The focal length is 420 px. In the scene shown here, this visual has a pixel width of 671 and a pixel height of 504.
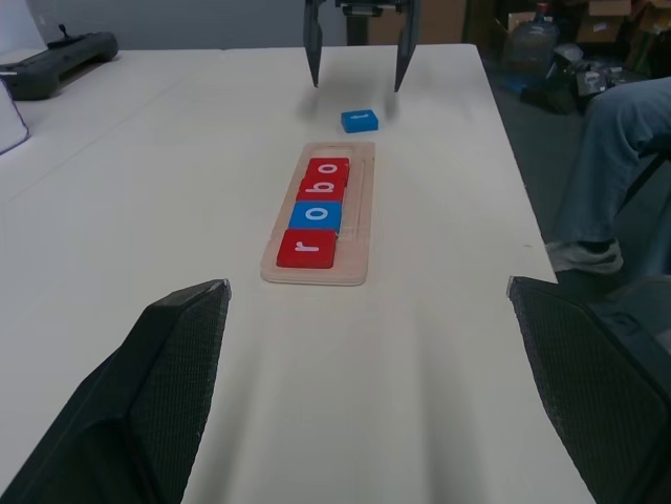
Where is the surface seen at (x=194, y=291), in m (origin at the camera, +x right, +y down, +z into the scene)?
(-0.031, 0.008, 0.089)

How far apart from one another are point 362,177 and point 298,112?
16.5 cm

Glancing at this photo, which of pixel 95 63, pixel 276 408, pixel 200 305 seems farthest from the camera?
pixel 95 63

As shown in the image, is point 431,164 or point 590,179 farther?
point 590,179

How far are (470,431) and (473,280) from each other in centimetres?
9.1

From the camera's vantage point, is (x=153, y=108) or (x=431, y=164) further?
(x=153, y=108)

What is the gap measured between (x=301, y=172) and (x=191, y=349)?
10.80 inches

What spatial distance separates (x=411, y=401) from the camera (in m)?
0.178

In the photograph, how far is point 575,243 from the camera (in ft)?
3.849

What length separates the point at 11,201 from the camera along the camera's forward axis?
33.6 cm

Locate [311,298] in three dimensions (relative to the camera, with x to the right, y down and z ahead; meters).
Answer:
(-0.014, 0.024, 0.229)

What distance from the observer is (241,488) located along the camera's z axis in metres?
0.154

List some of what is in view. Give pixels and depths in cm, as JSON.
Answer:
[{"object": "tray", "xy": [314, 275], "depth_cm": 23.7}]

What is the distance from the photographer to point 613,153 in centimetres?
94.2

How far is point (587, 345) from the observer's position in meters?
0.073

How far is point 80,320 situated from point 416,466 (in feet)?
0.627

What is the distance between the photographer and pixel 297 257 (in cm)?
24.2

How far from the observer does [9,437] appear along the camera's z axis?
0.176m
